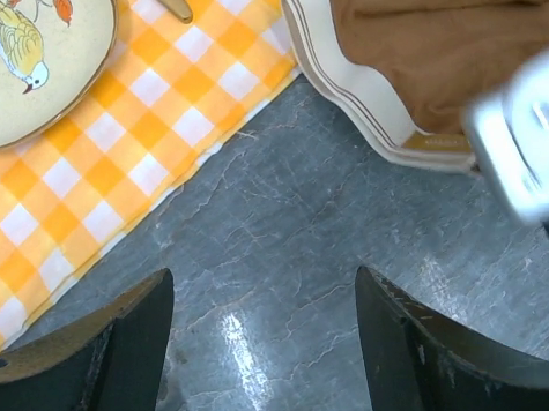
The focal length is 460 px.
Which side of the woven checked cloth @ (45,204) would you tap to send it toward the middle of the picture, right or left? Left
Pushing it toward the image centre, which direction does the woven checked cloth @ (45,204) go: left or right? Right
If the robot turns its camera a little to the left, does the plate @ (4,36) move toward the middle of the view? Yes
